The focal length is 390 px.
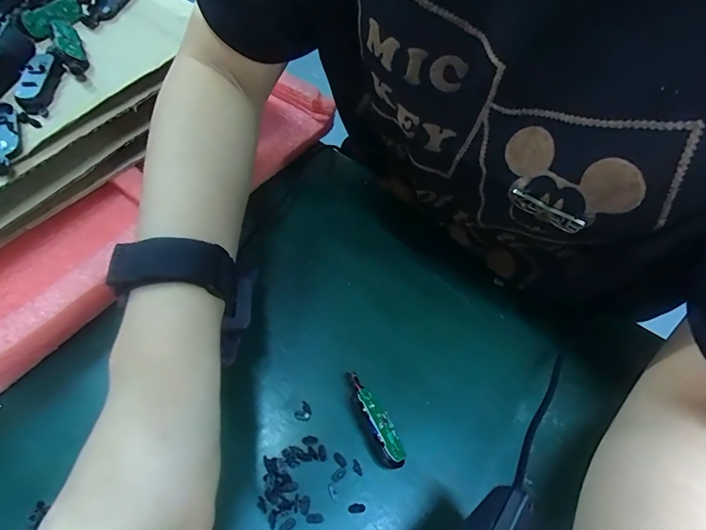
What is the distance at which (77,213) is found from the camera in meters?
0.28

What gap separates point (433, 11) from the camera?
0.559 ft

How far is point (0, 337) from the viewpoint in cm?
21.7

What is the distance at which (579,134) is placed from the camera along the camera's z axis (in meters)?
0.16

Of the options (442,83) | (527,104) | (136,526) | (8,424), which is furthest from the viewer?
(8,424)

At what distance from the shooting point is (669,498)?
0.503 ft

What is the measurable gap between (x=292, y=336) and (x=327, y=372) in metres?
0.03

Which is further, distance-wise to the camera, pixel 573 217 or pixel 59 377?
pixel 59 377

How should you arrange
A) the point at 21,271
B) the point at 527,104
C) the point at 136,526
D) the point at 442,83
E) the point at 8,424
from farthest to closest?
the point at 21,271
the point at 8,424
the point at 442,83
the point at 527,104
the point at 136,526

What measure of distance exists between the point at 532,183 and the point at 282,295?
0.18m

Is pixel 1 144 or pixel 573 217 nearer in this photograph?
pixel 573 217

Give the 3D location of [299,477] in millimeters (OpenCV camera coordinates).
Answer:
(-30, 118, 219)

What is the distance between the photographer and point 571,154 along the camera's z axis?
0.17m

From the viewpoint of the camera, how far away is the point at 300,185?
0.35 m

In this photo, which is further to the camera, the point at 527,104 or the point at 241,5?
the point at 241,5

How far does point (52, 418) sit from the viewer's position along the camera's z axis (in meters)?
0.24

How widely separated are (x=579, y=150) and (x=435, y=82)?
75mm

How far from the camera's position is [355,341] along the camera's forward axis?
273mm

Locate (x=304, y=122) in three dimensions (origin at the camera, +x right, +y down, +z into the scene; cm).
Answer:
(-4.6, -13.5, 36.8)

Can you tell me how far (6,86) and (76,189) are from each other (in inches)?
3.02

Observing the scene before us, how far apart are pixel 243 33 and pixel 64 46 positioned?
5.46 inches

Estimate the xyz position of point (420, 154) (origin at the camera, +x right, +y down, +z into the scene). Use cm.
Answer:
(4.1, -6.6, 23.5)

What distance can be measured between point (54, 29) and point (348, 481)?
353mm
